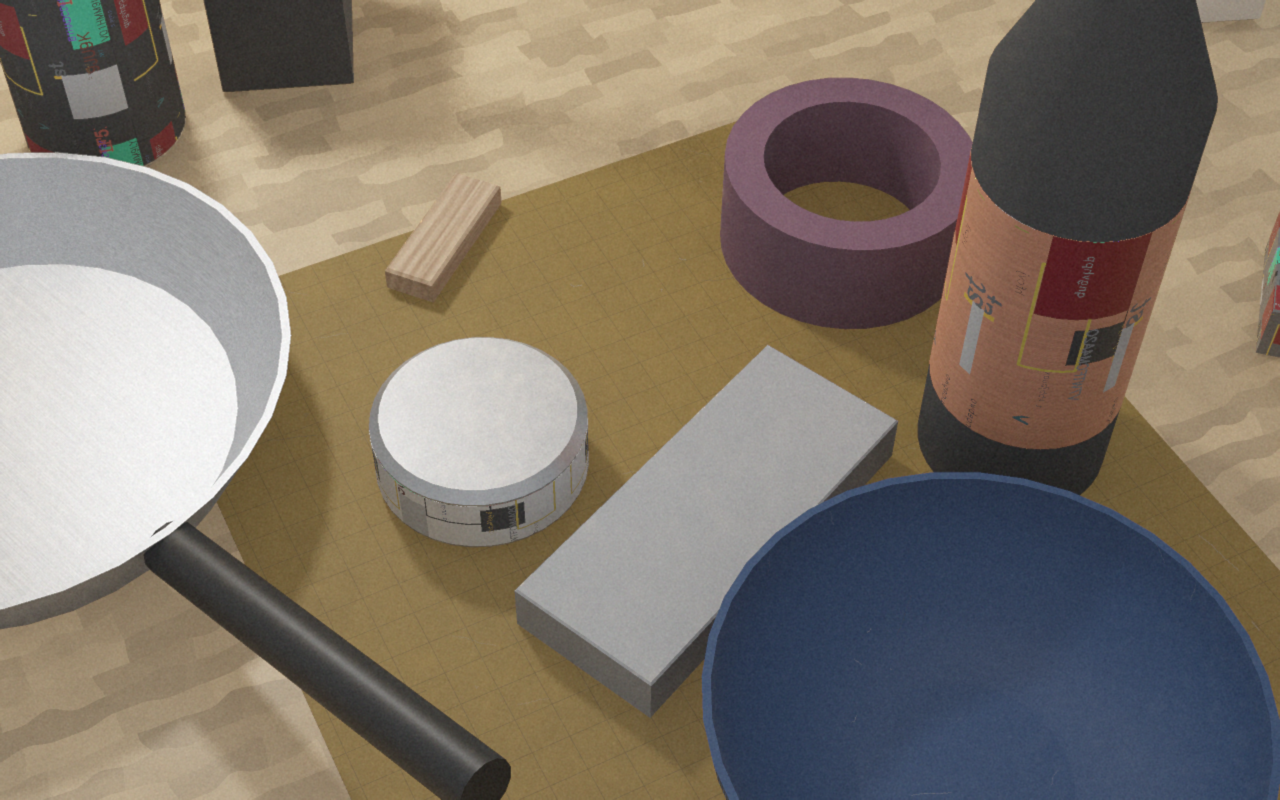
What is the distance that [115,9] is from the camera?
78.3 centimetres

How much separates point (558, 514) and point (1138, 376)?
0.837 feet

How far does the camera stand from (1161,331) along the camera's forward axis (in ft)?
2.60

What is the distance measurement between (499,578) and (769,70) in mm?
325

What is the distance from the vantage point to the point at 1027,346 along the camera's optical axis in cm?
65.7

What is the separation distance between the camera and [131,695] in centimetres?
67.1

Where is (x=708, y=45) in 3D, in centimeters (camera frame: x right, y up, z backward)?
(3.4, 17.6, -91.5)

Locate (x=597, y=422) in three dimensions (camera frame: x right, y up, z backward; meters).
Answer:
(-0.017, -0.009, -0.756)

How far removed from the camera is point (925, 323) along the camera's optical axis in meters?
0.79

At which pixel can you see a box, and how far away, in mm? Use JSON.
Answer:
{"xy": [698, 525], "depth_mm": 693}

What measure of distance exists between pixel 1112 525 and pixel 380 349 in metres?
0.31

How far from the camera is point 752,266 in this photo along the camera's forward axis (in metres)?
0.79

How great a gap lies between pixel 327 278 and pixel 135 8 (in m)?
0.14

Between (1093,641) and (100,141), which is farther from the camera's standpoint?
(100,141)

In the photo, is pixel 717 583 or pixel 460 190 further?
pixel 460 190

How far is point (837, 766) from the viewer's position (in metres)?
0.65

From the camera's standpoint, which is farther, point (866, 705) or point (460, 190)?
point (460, 190)

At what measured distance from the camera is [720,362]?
77.8 cm
